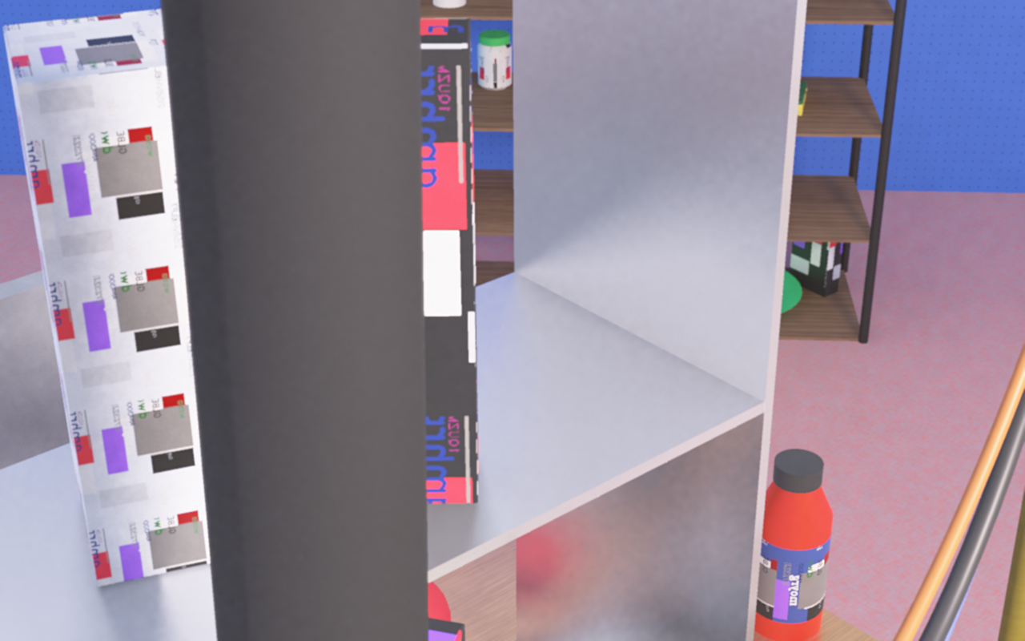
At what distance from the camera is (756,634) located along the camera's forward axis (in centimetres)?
101.4

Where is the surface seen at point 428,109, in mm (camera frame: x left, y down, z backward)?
(31, -77, -583)

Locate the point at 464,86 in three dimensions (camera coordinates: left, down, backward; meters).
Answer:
(0.018, -0.085, -0.579)

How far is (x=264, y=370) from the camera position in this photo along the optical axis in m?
0.42

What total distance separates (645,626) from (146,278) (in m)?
0.41

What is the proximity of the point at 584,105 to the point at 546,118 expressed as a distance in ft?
0.10

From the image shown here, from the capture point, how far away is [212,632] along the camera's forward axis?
1.947ft

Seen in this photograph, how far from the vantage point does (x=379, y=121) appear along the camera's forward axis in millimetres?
396

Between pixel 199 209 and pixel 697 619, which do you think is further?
pixel 697 619

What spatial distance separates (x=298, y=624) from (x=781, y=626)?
604mm

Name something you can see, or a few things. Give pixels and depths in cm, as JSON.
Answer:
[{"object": "bottle", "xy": [793, 549], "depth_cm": 97.3}]

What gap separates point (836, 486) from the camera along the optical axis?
7.963ft

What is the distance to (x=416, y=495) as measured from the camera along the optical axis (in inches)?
18.06

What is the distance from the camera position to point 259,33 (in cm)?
37.5

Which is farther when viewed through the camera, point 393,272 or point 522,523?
point 522,523

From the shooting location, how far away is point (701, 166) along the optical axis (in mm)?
720

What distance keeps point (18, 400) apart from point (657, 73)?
20.83 inches

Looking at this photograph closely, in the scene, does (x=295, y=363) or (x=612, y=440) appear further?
(x=612, y=440)
